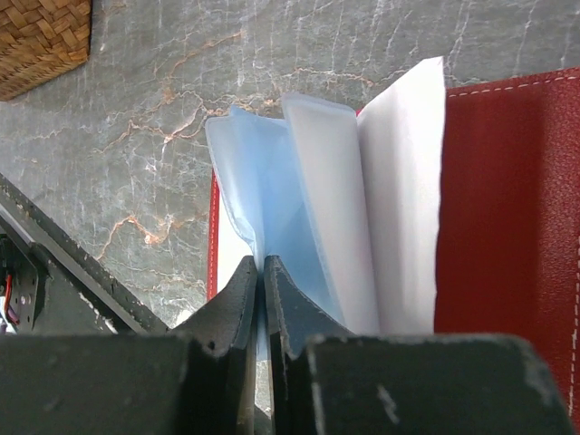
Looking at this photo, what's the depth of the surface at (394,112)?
approx. 5.3 in
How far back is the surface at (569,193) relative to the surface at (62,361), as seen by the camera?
approx. 3.1 in
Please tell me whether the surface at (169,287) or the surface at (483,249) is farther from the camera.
the surface at (169,287)
